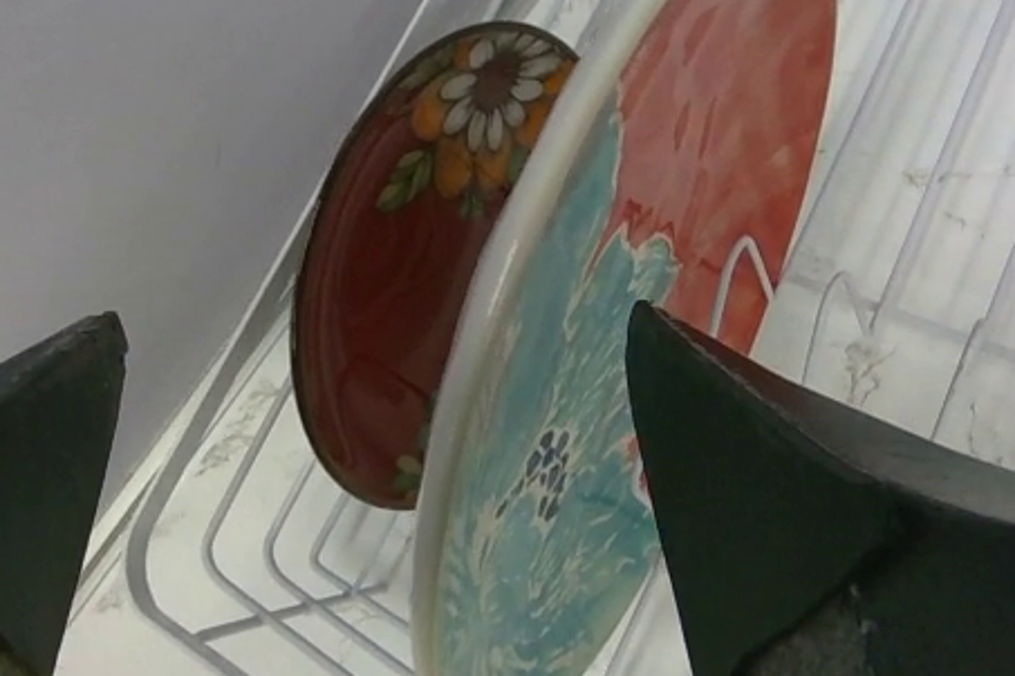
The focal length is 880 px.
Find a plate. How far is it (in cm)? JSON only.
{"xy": [426, 166], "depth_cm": 26.8}
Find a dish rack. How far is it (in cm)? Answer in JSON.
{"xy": [930, 301], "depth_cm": 30.8}
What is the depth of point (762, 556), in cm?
9.5
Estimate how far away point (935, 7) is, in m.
0.346
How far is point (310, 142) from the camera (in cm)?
41.5
